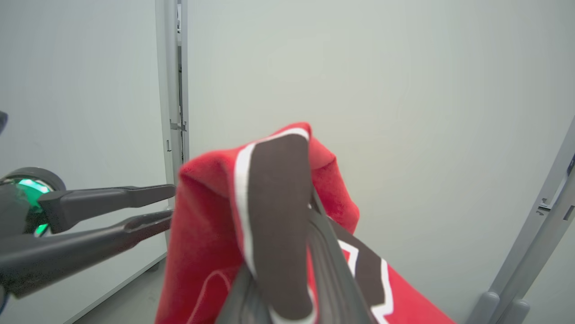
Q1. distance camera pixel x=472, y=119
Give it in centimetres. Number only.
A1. 46.3

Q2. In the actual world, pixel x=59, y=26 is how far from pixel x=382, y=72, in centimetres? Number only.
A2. 64.6

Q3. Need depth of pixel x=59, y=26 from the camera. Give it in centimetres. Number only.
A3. 37.3

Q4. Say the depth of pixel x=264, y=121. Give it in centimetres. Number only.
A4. 64.6

